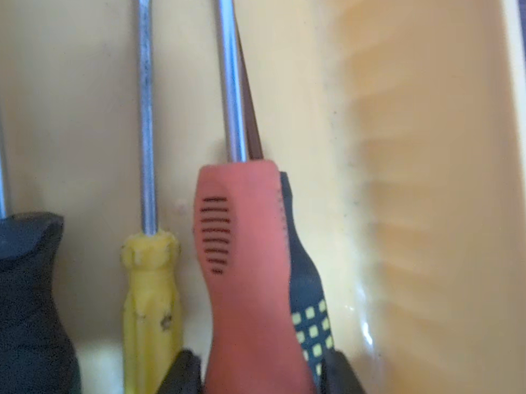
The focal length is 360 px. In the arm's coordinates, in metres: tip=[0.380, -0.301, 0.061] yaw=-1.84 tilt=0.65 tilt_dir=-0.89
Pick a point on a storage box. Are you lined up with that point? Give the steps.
Storage box: pixel (439, 81)
Going straight down, the gripper lands at: (258, 356)
Error right in the picture ≈ 0.053 m
Error up in the picture ≈ 0.070 m
Picture right, in the arm's axes = (cos(yaw), sin(yaw)) = (cos(-1.84), sin(-1.84)) = (-0.266, -0.964)
Picture up, in the arm's axes = (-sin(yaw), cos(yaw)) = (0.964, -0.266)
Move = error right * picture right + error up * picture up = 0.053 * (-0.266, -0.964) + 0.070 * (0.964, -0.266) = (0.053, -0.070) m
New position = tip + move = (0.380, -0.301) + (0.053, -0.070) = (0.433, -0.371) m
Length of the move = sqrt(0.053^2 + (-0.070)^2) = 0.088 m
Lined up (within 0.02 m)? 0.088 >= 0.02, so no
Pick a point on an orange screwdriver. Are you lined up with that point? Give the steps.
Orange screwdriver: pixel (243, 249)
Going straight down, the gripper lands at: (258, 356)
Error right in the picture ≈ -0.010 m
Error up in the picture ≈ 0.030 m
Picture right, in the arm's axes = (cos(yaw), sin(yaw)) = (cos(-1.84), sin(-1.84)) = (-0.266, -0.964)
Picture up, in the arm's axes = (-sin(yaw), cos(yaw)) = (0.964, -0.266)
Move = error right * picture right + error up * picture up = -0.010 * (-0.266, -0.964) + 0.030 * (0.964, -0.266) = (0.032, 0.002) m
New position = tip + move = (0.380, -0.301) + (0.032, 0.002) = (0.412, -0.299) m
Length of the move = sqrt(0.032^2 + 0.002^2) = 0.032 m
Lined up (within 0.02 m)? 0.032 >= 0.02, so no
